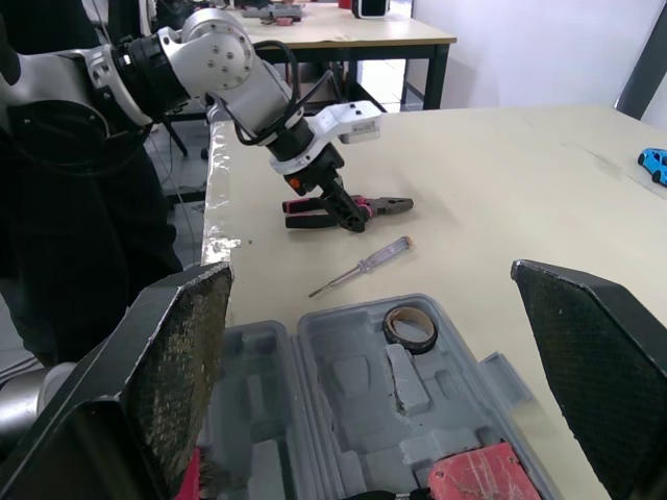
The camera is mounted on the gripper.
What's the camera depth reading for pixel (448, 395) (metres)?
Around 0.289 metres.
What's the camera depth reading for pixel (373, 358) (metres)?
I'd estimate 0.316 metres.
What distance separates pixel (332, 209) from the camera (metres)?
Close to 0.434 metres.
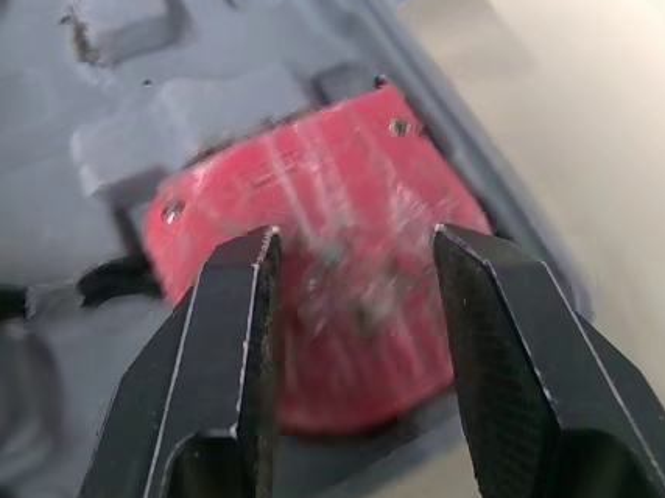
What's the camera depth reading for pixel (271, 417) (metres)?
Around 0.079 metres.
What's the camera depth reading for pixel (36, 358) (metres)?
I'd estimate 0.106 metres.
What distance separates pixel (631, 273) from the camera (metres)?
Close to 0.137 metres.
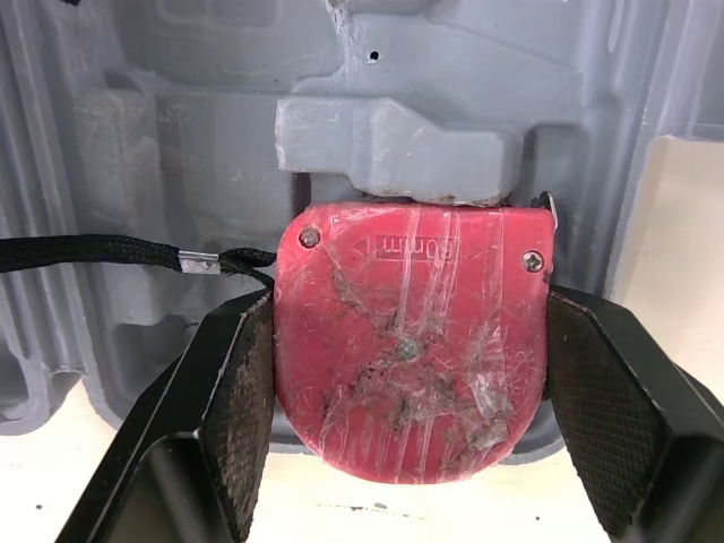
What's the camera depth reading for pixel (532, 44) (metres)?
Around 0.087 metres.
What's the camera depth reading for pixel (537, 162) (metres)?
I'd estimate 0.095 metres.
What distance separates pixel (246, 154) from the camera (metres)?
Close to 0.097 metres.
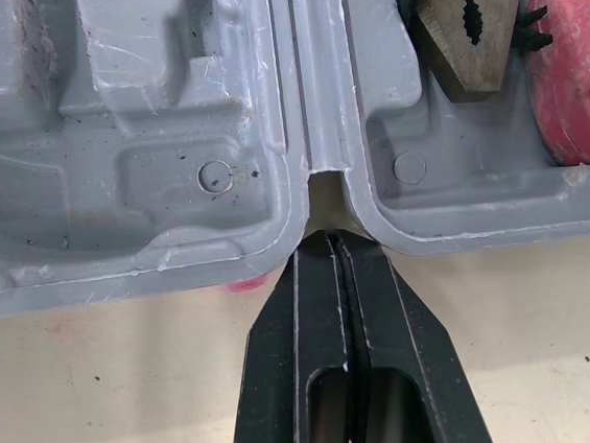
What's the camera depth reading for pixel (144, 424) (metres)?
Around 0.114 metres.
What's the camera depth reading for pixel (467, 271) (metres)?
I'd estimate 0.117 metres.
What distance separates pixel (190, 212) from the camera (metres)?
Close to 0.104 metres.
